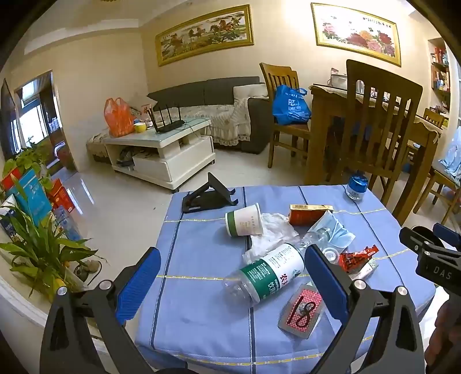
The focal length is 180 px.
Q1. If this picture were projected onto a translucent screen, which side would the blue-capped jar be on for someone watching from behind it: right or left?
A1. left

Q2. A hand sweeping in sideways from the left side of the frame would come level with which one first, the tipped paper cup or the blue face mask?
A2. the tipped paper cup

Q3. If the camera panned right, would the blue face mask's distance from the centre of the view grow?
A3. no

